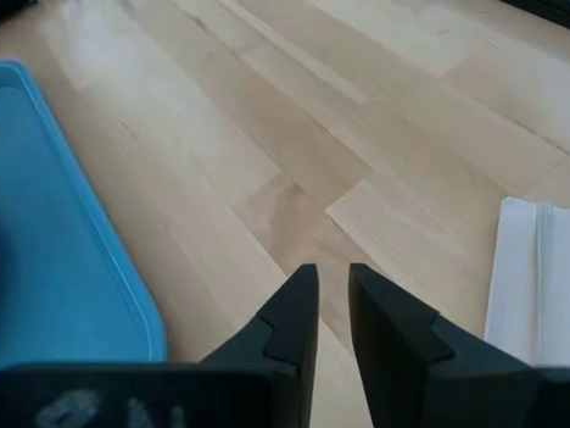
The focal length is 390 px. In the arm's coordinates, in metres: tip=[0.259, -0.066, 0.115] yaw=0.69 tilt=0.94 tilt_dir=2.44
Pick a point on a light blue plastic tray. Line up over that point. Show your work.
Light blue plastic tray: pixel (70, 311)
Spot straight below the gripper: (363, 366)
Offset right in the picture ≈ -0.186 m
Offset up in the picture ≈ 0.040 m
Picture right, in the arm's axes = (cos(yaw), sin(yaw)) = (cos(0.69), sin(0.69)) = (0.771, 0.637)
Picture up, in the arm's axes = (-sin(yaw), cos(yaw)) = (-0.637, 0.771)
Move = offset right × picture right + offset up × picture up = -0.186 × (0.771, 0.637) + 0.040 × (-0.637, 0.771) = (-0.169, -0.088) m
Goal = tip + move = (0.259, -0.066) + (-0.169, -0.088) = (0.090, -0.154) m
Distance to move = √((-0.169)² + (-0.088)²) = 0.191 m
Already lined up (within 0.02 m)? 0.191 ≥ 0.02, so no
